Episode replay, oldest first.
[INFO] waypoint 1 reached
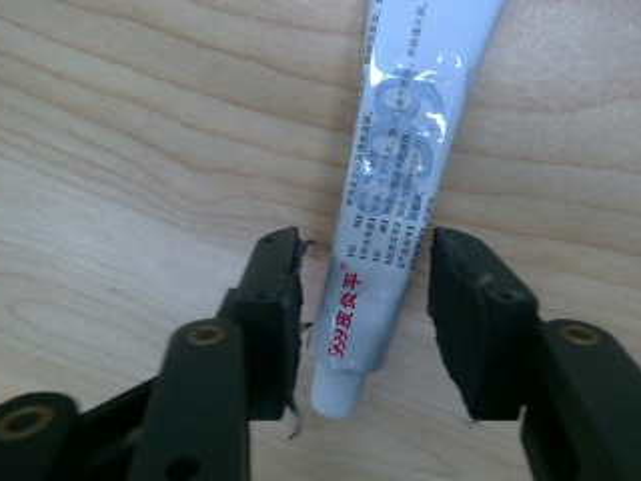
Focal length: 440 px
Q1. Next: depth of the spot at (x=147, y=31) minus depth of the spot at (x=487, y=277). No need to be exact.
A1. 3 centimeters.

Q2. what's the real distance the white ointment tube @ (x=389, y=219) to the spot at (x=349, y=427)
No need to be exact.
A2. 8 centimeters.

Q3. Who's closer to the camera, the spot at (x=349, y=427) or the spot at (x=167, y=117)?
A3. The spot at (x=167, y=117).

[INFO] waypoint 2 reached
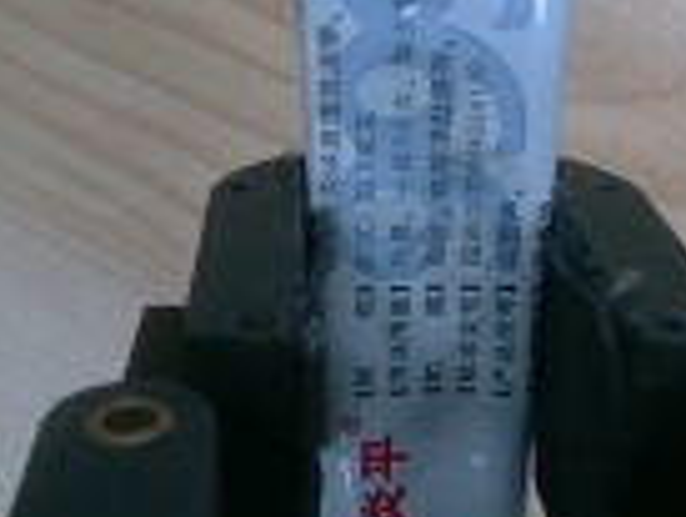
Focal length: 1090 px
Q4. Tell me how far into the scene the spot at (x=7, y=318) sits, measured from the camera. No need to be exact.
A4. 20 centimeters.

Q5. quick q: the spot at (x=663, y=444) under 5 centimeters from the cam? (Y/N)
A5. N.

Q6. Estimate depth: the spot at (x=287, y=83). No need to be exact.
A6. 19 centimeters.

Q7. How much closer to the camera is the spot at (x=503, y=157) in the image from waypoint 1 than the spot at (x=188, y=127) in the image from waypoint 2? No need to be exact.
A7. 8 centimeters.

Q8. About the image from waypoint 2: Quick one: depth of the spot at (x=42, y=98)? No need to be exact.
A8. 19 centimeters.

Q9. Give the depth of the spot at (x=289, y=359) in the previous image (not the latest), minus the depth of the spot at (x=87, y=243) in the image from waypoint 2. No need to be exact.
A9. -12 centimeters.

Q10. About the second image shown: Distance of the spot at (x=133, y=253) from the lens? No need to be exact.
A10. 20 centimeters.

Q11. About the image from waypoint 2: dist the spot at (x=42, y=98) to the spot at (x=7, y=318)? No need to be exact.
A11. 4 centimeters.

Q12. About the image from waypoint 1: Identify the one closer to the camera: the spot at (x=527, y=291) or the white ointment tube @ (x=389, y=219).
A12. The spot at (x=527, y=291).

